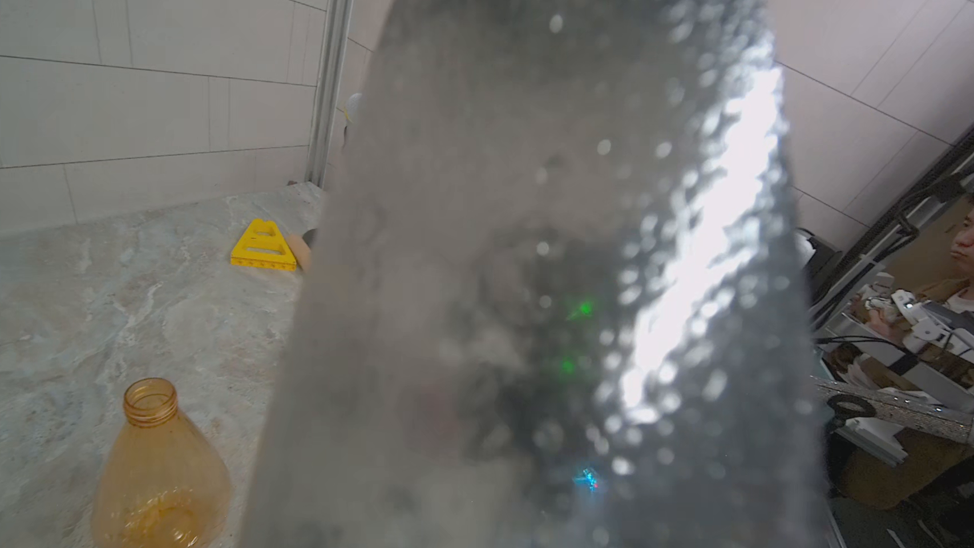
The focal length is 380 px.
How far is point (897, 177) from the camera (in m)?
0.57
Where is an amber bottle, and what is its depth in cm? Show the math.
Pixel: (158, 475)
Endpoints: (105, 465), (229, 502)
Size in the image = √((229 − 105)² + (502 − 465)²) = 129 px
Actual size ≈ 11.0 cm
Depth = focal length × actual size / size in the image = 380 × 11.0 / 129 = 32.4 cm
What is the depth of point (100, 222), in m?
0.56
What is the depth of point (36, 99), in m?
0.48
